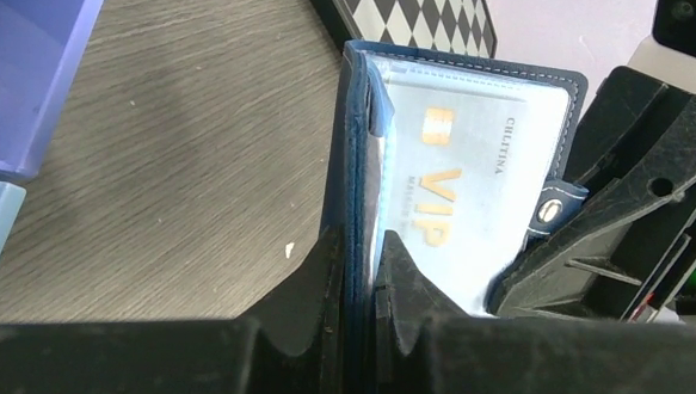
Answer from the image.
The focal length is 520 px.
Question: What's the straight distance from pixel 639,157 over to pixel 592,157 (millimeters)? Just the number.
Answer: 19

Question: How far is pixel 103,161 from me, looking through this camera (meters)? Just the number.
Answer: 0.213

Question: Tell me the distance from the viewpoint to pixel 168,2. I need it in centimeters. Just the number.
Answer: 24.1

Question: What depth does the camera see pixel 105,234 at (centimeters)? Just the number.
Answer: 21.4

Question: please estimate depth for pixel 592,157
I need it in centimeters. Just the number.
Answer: 20.3

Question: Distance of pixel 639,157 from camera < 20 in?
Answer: Yes.

